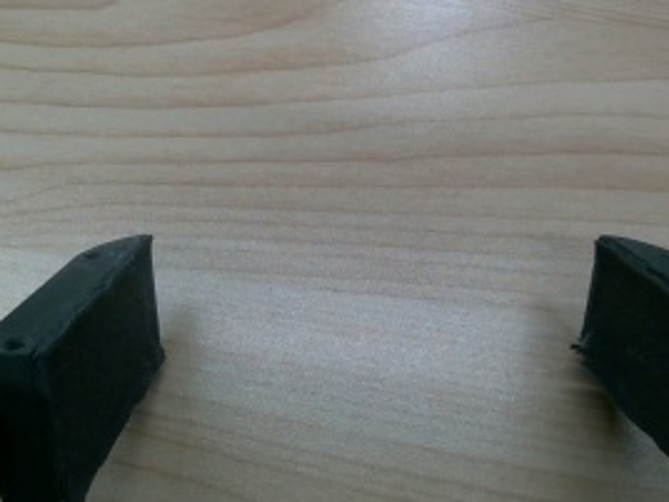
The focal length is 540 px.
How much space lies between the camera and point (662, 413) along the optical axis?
0.074m

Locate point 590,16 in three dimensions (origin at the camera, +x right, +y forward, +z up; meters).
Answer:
(0.069, 0.144, 0.063)

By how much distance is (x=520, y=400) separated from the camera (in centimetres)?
10.0

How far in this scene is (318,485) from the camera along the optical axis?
94 millimetres

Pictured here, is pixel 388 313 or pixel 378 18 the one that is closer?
pixel 388 313

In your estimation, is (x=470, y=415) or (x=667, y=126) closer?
(x=470, y=415)

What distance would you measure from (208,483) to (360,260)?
0.050m

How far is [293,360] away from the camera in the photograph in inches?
4.06

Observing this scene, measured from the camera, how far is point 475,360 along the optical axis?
103 mm

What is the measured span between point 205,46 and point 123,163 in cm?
4.0

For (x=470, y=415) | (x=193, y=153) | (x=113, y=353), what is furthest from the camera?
(x=193, y=153)

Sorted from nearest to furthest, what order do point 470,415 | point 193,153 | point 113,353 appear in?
point 113,353
point 470,415
point 193,153

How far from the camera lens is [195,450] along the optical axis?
0.315 ft

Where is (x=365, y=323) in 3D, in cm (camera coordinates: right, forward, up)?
(0.6, 10.6, -1.4)

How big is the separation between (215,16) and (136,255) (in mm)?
90

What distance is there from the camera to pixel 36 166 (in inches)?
4.79

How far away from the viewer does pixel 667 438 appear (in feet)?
0.241

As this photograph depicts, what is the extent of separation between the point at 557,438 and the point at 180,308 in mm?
74

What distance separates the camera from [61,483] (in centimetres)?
6.3

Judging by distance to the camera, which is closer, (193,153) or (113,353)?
(113,353)

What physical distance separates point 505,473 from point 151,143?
10.0 cm

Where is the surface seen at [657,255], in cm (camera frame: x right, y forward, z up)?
(4.8, 8.1, -0.1)

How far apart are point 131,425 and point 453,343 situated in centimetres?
6.1
